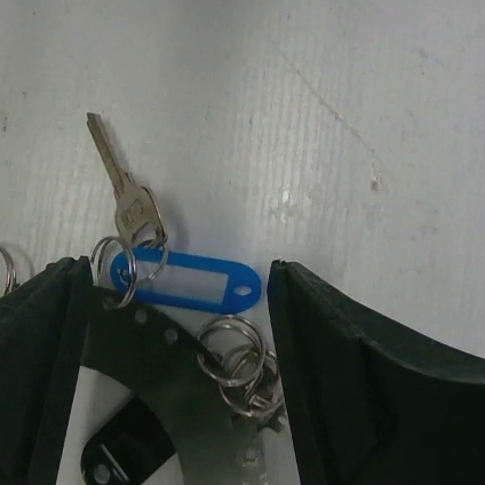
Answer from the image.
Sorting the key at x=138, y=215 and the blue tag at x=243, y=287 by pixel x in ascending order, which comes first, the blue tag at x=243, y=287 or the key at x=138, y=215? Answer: the key
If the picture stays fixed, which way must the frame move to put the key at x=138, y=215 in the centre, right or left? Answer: left
